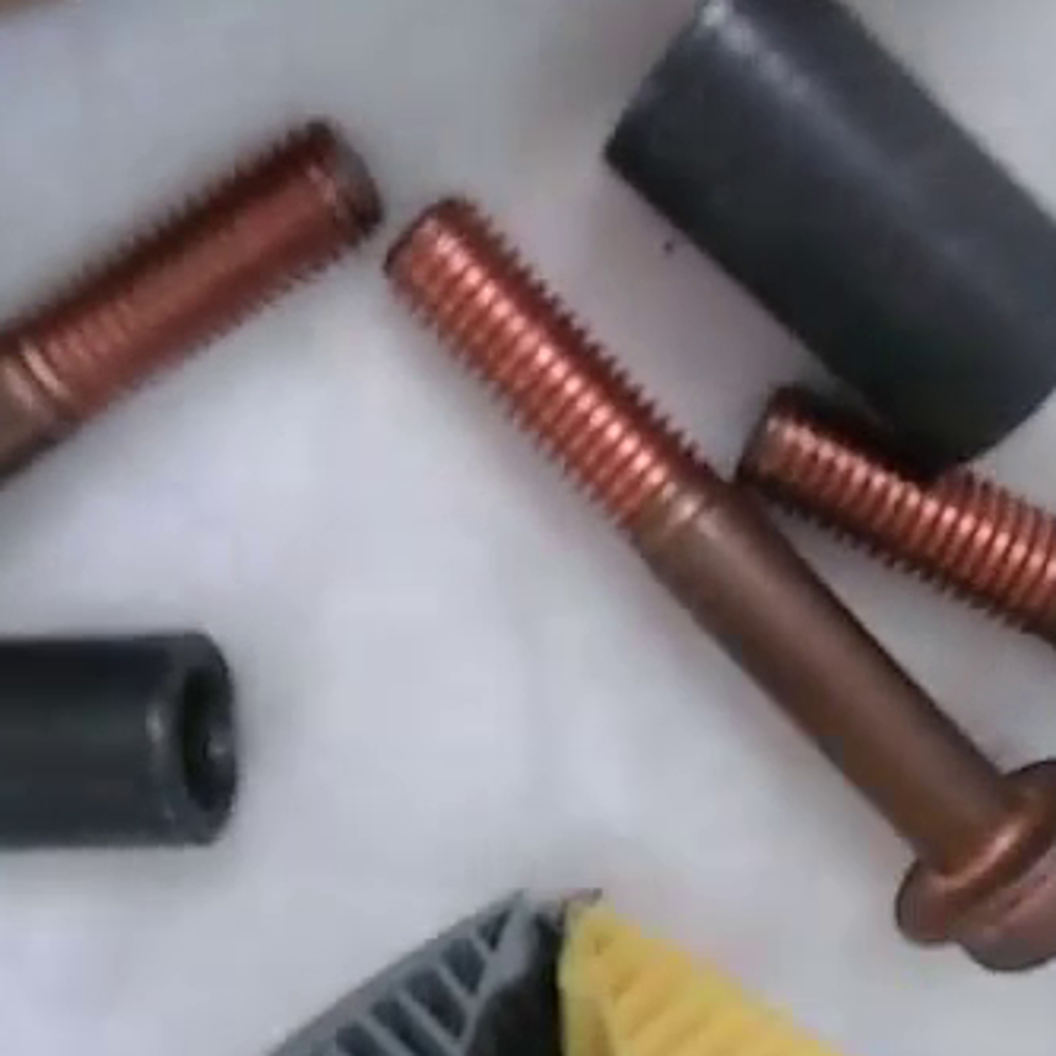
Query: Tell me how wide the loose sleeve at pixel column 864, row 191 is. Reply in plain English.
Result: Roughly 1.9 cm.
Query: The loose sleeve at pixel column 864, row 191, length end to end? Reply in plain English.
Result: Estimated 3.8 cm.
